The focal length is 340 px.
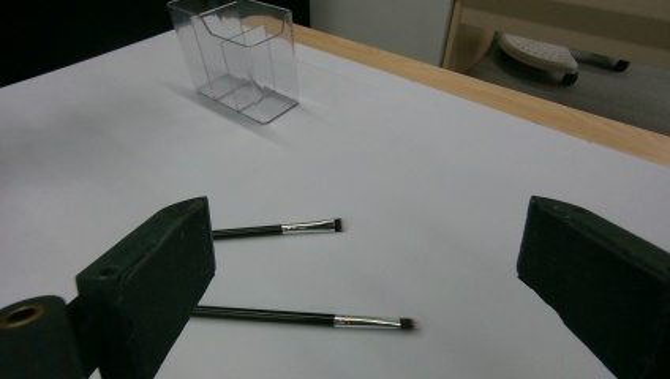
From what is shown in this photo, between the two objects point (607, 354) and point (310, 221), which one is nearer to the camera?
point (607, 354)

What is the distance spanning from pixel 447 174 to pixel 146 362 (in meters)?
0.285

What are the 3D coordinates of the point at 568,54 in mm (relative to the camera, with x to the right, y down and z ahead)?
(1079, -622, 1574)

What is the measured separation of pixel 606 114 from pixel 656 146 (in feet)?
4.440

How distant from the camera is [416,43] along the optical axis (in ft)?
4.853

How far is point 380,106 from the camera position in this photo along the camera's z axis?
0.390m

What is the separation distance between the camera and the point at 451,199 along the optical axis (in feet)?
0.941

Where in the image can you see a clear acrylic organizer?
[239,59]

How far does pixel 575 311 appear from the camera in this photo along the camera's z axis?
74 millimetres

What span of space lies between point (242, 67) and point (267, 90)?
3.4 cm

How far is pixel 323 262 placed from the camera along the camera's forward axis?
0.246 m

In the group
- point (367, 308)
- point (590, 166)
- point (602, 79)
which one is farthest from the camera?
point (602, 79)

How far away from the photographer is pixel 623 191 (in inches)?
11.42

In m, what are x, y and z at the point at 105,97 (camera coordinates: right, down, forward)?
(-0.281, -0.113, 0.418)

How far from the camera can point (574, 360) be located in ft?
0.644

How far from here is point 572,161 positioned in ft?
1.043

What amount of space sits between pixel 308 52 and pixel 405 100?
18.0cm

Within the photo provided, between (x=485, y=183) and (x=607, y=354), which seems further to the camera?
(x=485, y=183)
